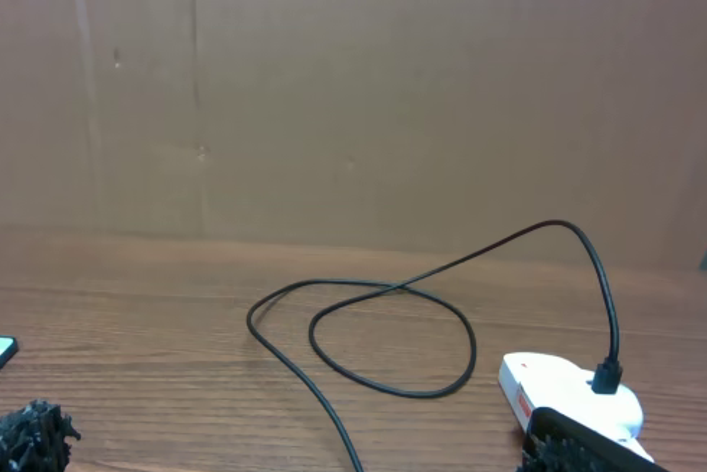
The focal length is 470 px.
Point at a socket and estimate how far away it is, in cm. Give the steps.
Position in the image: (563, 390)
Edge pixels: (500, 385), (643, 418)
Size in pixels = √((643 - 500)² + (418 - 385)²) = 147 px
Physical size ≈ 9.9 cm
Depth = focal length × physical size / size in pixels = 470 × 9.9 / 147 = 31.7 cm
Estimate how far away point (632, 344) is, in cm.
44.5
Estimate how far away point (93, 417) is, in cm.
34.0
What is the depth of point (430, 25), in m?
0.524
